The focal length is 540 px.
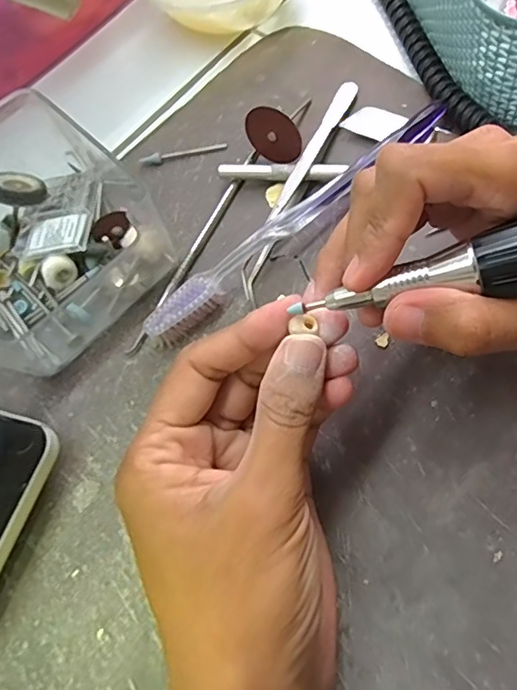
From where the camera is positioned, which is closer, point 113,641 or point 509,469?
point 509,469

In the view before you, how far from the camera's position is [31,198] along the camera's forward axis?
0.283 metres

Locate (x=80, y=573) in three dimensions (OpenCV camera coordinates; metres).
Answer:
(-0.065, 0.087, 0.258)

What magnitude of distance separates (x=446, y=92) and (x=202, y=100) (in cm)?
14.5

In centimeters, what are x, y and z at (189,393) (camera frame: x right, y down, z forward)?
(-2.0, 1.4, 20.7)

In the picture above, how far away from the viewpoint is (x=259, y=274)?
11.04 inches

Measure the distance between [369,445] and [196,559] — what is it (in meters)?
0.090

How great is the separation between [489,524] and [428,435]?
43mm

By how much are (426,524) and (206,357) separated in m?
0.115

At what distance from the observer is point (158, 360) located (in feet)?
0.916

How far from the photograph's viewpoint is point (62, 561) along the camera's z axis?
0.261 metres

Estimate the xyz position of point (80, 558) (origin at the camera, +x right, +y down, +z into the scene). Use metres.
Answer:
(-0.066, 0.082, 0.260)

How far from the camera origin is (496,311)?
161 mm

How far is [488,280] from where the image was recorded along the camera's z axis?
16.1 centimetres

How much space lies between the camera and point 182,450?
20.6 cm

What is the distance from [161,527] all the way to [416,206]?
131mm

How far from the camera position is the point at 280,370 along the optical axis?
19.3 cm

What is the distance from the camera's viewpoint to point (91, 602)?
9.98 inches

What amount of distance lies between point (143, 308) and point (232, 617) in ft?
0.517
